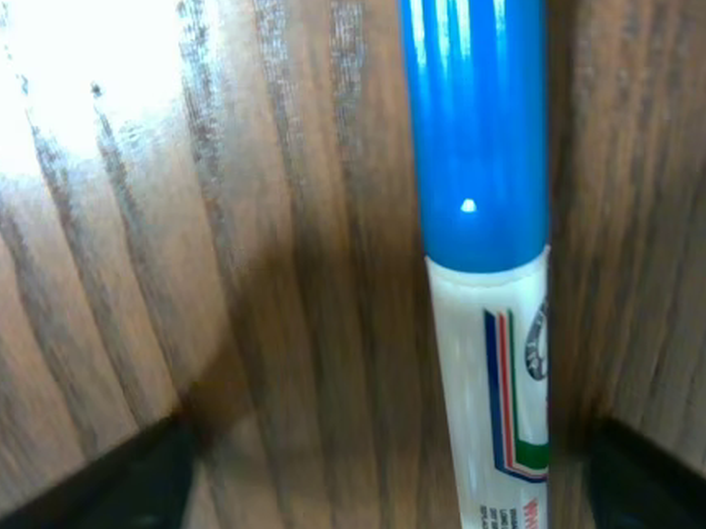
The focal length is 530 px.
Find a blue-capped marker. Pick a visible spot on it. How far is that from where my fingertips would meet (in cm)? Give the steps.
Where the fingertips would meet: at (380, 446), depth ≈ 9.5 cm
Blue-capped marker: at (470, 2), depth ≈ 5.1 cm
Forward = object depth − fingertip depth = 5.1 − 9.5 = -4.4 cm
Right of the fingertips ≈ 0.9 cm
Down from the fingertips ≈ -5.8 cm
Total distance = √(forward² + right² + down²) = √((-4.4)² + 0.9² + (-5.8)²) = 7.3 cm
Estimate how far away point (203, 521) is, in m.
0.109
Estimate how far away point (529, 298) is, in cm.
6.5
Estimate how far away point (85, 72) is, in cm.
6.6
